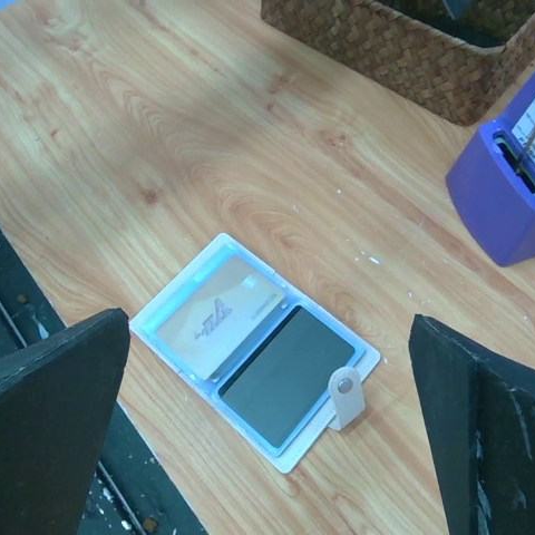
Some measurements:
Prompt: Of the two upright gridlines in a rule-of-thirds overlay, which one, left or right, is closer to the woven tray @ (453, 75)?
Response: right

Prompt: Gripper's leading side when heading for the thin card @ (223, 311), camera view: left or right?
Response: left

